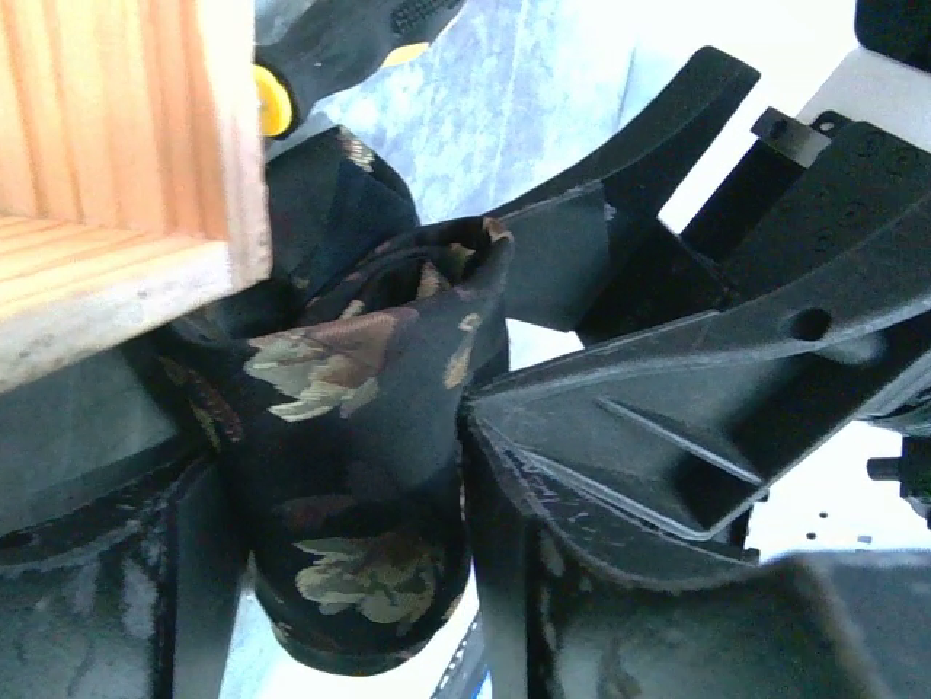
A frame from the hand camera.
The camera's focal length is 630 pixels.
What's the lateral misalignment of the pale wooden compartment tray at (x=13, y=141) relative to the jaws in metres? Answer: 0.038 left
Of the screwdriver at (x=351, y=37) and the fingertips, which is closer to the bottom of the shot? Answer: the fingertips
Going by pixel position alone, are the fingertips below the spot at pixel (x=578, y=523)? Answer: no
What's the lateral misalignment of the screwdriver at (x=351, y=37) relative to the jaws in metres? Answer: 0.001 left
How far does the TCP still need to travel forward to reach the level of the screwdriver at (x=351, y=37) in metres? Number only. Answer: 0.053
